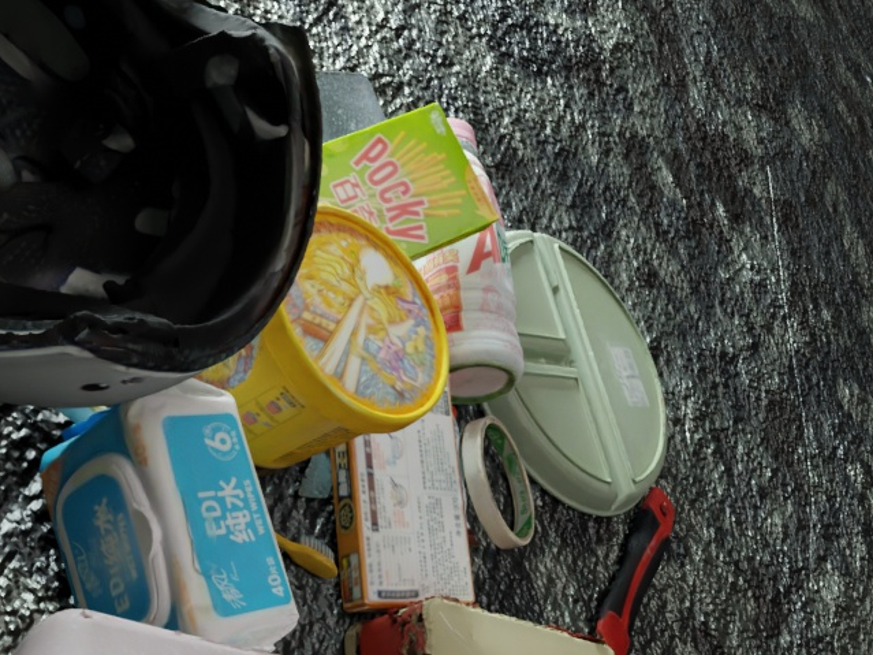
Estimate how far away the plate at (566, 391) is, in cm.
92.6
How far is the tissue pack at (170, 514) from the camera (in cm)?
56.1
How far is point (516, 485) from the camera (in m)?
0.791
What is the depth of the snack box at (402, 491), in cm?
71.6
